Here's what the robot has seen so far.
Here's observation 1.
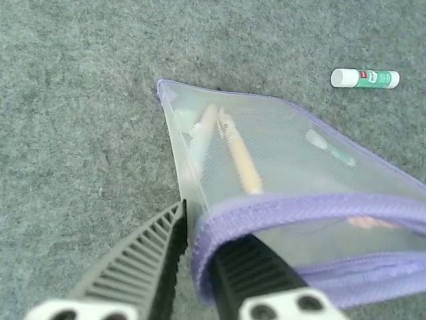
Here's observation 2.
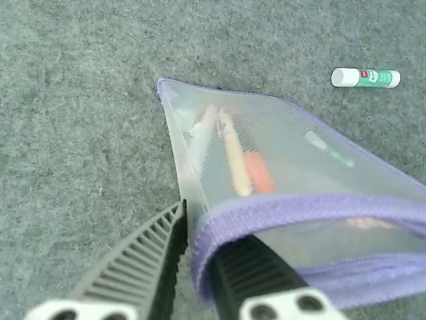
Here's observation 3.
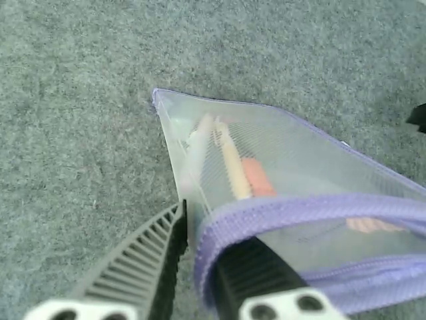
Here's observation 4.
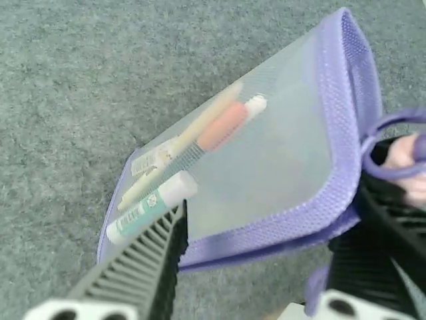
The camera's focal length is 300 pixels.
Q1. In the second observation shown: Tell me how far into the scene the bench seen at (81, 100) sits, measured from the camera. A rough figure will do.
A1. around 26cm

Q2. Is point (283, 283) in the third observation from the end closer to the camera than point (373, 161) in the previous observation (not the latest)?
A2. yes

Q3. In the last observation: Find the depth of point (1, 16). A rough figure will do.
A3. around 29cm

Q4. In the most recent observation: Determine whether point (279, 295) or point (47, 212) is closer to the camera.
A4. point (47, 212)

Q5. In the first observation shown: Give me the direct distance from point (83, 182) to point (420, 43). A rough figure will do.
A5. around 44cm

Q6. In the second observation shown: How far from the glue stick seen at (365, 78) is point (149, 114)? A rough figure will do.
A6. around 24cm

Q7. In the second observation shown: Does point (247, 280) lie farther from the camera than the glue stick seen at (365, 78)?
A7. no

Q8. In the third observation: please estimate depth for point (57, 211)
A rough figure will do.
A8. around 24cm

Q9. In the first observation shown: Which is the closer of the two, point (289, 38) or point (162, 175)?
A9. point (162, 175)

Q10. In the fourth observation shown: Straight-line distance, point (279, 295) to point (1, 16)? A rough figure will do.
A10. around 39cm

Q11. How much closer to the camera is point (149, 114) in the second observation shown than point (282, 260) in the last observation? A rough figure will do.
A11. 5cm

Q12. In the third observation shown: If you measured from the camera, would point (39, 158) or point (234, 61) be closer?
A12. point (39, 158)

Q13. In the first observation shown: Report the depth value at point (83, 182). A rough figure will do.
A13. around 25cm

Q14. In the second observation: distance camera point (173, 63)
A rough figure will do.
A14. around 28cm

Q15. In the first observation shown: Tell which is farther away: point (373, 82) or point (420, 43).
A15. point (420, 43)

